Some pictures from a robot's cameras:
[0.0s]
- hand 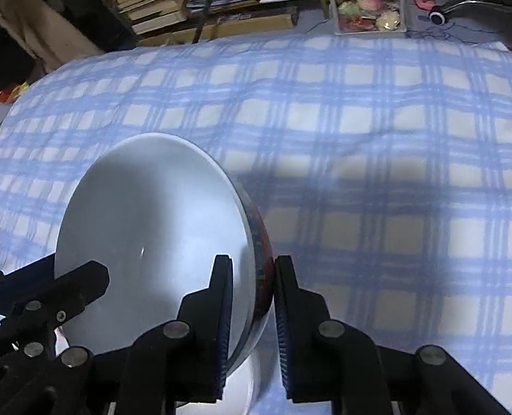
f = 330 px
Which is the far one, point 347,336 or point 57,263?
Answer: Point 57,263
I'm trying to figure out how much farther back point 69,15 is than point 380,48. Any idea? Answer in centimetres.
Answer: About 58.3 centimetres
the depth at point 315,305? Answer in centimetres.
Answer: About 9.9 centimetres
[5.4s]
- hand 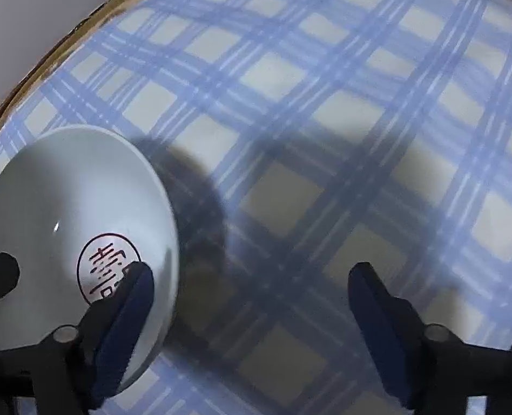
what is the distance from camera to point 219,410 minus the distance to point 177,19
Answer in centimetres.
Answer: About -9.1 centimetres
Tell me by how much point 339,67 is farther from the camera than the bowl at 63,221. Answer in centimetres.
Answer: About 2.6 centimetres
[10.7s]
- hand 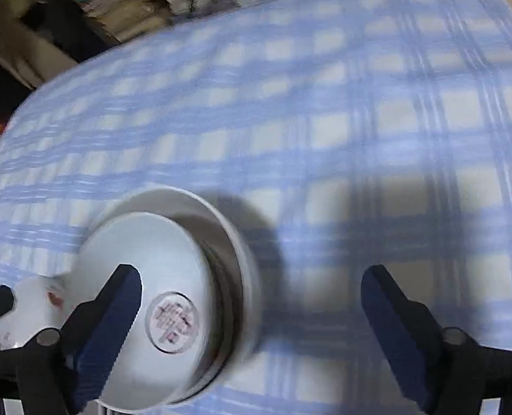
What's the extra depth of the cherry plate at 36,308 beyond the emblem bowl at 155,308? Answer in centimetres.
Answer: About 6.2 centimetres
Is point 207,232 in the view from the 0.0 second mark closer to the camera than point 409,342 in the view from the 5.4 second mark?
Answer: Nope
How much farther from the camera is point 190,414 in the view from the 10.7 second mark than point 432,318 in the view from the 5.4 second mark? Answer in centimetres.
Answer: 6.9 centimetres
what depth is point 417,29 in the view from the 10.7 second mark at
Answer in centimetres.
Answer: About 23.7 centimetres
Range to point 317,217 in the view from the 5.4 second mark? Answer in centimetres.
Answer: About 15.0 centimetres
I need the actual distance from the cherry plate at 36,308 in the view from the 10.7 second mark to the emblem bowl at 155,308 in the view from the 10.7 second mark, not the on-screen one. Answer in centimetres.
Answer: About 16.7 centimetres
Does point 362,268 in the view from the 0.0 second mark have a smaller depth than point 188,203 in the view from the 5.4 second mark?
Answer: Nope
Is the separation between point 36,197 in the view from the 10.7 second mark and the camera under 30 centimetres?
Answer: Nope
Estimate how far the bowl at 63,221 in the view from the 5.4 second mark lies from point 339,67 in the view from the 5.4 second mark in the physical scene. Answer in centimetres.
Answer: About 17.5 centimetres
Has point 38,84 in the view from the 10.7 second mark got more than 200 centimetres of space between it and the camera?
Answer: Nope
